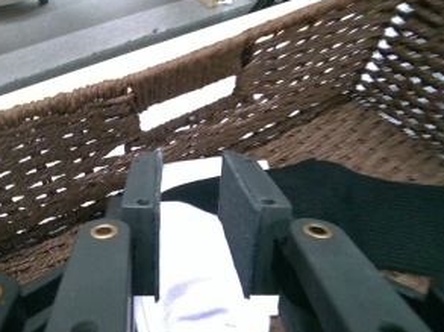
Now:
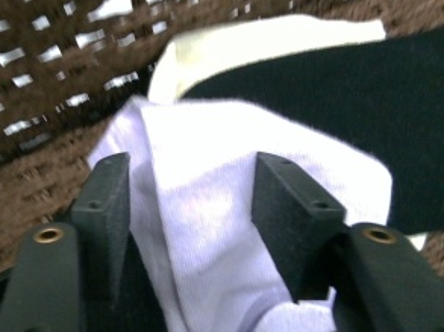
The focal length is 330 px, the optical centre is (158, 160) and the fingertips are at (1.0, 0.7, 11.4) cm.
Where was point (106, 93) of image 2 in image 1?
[106, 199]
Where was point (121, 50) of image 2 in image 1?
[117, 174]
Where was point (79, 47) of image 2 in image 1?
[94, 172]
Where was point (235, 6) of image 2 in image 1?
[184, 151]
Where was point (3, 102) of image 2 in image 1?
[48, 202]
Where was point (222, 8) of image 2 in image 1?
[175, 152]
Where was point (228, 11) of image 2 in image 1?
[180, 154]
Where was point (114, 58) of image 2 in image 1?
[113, 178]
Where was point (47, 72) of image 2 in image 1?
[75, 185]
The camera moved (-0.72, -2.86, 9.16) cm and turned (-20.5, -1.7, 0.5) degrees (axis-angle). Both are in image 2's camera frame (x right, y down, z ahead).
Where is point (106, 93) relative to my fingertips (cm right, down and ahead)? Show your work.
In image 1: (106, 199)
Lens distortion: small
Corrected for the turn = (106, 199) rotated by (20.5, 1.7, -0.5) degrees = (115, 80)
Parallax in y = 80 - 93 = -13 px
Pixels from centre = 80 - 160 = -80 px
Depth = (focal length · move down - pixels from centre · move ahead) / parallax = (330 · (-2.86) - (-80) · 9.16) / (-13) = (-943.8 - (-732.8)) / (-13) = -211 / (-13) = 16.2 cm
Right of the camera = (x - centre x) · depth / focal length = (106 - 158) · 16.2 / 330 = -2.6 cm
Down from the camera = (y - centre y) · depth / focal length = (93 - 160) · 16.2 / 330 = -3.3 cm
From the fingertips = (right, down, depth) - fingertips = (-2.6, -3.3, 16.2) - (1.0, 0.7, 11.4) = (-3.6, -4.0, 4.8) cm
Between the fingers? no
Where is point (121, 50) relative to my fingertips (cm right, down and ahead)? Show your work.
In image 1: (117, 174)
Lens distortion: small
Corrected for the turn = (117, 174) rotated by (20.5, 1.7, -0.5) degrees = (125, 53)
Parallax in x = 125 - 121 = 4 px, too small to triangulate
Depth ≈ 13.3 cm
Right of the camera = (x - centre x) · depth / focal length = (121 - 158) · 13.3 / 330 = -1.5 cm
Down from the camera = (y - centre y) · depth / focal length = (50 - 160) · 13.3 / 330 = -4.4 cm
From the fingertips = (right, down, depth) - fingertips = (-1.5, -4.4, 13.3) - (1.0, 0.7, 11.4) = (-2.5, -5.1, 1.9) cm
Between the fingers? no
